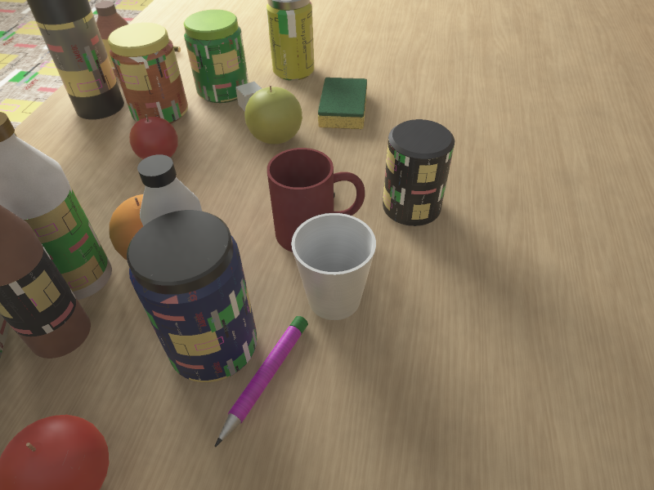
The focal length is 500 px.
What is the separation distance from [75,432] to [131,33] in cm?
55.9

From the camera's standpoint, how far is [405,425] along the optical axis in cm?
44.4

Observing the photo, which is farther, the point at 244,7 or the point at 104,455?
the point at 244,7

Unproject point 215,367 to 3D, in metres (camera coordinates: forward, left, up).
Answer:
(0.452, 0.102, -0.111)

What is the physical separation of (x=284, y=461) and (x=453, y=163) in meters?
0.458

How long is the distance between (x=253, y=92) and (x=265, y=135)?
0.116m

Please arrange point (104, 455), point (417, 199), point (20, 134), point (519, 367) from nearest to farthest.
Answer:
1. point (104, 455)
2. point (519, 367)
3. point (417, 199)
4. point (20, 134)

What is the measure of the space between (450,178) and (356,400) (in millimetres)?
349

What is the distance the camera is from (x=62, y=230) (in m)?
0.483

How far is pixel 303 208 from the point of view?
0.534 metres

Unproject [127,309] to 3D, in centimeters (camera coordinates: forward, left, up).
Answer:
(53.6, 21.5, -7.0)

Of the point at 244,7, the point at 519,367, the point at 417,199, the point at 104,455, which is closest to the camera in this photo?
the point at 104,455

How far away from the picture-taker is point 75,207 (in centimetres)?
49.3

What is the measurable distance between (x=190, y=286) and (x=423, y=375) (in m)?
0.240

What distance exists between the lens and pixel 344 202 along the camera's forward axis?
646mm

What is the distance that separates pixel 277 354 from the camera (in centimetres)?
47.8

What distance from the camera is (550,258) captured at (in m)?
0.575

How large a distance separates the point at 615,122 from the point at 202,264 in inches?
27.16

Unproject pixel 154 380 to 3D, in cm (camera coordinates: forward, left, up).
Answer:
(47.8, 16.5, -13.1)

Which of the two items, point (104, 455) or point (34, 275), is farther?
point (34, 275)

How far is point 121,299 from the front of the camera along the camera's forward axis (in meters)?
0.545

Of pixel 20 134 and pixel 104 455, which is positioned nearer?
pixel 104 455

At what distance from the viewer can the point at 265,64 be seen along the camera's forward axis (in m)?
0.904
